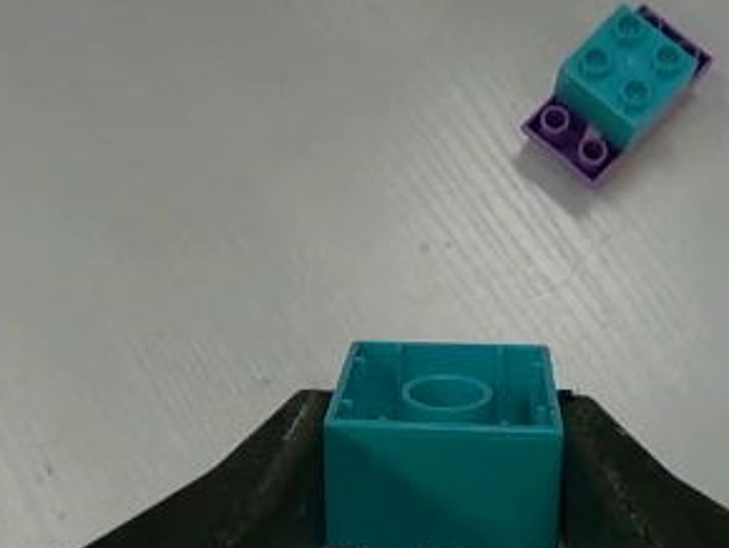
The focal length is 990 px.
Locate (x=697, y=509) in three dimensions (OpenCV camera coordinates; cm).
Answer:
(3.3, 2.3, 9.5)

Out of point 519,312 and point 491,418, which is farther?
point 519,312

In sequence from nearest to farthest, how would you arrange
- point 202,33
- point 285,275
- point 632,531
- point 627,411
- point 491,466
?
point 632,531, point 491,466, point 627,411, point 285,275, point 202,33

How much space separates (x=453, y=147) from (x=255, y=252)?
76mm

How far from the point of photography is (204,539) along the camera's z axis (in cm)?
9.0

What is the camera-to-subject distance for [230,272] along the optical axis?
333 millimetres

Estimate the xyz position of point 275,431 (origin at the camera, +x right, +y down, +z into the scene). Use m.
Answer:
(-0.011, 0.020, 0.126)

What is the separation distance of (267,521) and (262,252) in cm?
24.0

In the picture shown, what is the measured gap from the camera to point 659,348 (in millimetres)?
316

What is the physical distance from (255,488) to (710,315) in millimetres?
247

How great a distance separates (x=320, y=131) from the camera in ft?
1.129

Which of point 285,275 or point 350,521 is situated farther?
point 285,275

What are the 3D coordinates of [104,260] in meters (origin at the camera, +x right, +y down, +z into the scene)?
(-0.086, -0.005, 0.337)

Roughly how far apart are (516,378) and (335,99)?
21.2cm

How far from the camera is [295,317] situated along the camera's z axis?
0.327 metres

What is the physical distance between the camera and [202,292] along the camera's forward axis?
33.1 centimetres

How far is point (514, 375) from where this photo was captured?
15.2 cm

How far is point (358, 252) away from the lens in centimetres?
33.1

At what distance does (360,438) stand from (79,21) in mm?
278

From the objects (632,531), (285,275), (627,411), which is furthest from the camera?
(285,275)

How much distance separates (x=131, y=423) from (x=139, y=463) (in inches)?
0.52

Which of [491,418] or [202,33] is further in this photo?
[202,33]

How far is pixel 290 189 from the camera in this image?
33.9 cm
